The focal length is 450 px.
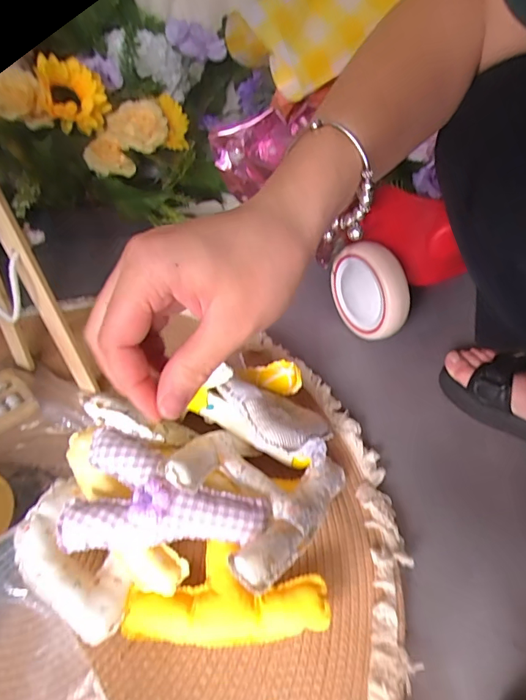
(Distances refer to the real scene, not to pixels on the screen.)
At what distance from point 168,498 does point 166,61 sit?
63.9cm

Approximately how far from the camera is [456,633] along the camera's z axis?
0.442 metres

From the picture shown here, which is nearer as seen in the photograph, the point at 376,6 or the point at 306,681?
the point at 306,681

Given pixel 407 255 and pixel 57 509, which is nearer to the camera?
pixel 57 509

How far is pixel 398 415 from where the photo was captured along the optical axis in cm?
66.6

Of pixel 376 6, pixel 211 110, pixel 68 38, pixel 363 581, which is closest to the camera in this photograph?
pixel 363 581

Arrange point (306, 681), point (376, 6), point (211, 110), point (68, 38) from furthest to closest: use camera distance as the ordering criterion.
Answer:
point (211, 110) → point (68, 38) → point (376, 6) → point (306, 681)

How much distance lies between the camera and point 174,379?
0.220 meters

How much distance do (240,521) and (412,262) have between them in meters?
0.459

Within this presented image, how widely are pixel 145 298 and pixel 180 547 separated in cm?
32.4

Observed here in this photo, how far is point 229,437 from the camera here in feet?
1.684

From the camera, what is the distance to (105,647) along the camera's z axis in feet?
1.379

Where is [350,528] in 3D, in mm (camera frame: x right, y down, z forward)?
(98, 199, 499)

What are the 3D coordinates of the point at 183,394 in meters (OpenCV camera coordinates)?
(-0.039, 0.022, 0.224)

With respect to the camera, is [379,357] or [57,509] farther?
[379,357]

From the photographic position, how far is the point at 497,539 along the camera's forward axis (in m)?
0.543

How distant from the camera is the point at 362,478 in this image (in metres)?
0.546

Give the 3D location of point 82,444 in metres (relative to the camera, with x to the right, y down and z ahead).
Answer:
(-0.193, 0.101, 0.482)

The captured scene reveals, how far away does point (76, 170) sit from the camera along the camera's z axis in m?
0.723

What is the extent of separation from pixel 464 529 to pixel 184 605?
1.116 ft

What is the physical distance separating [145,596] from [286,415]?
23.7 centimetres

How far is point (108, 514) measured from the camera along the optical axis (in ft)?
1.365

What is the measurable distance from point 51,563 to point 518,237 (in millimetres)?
484
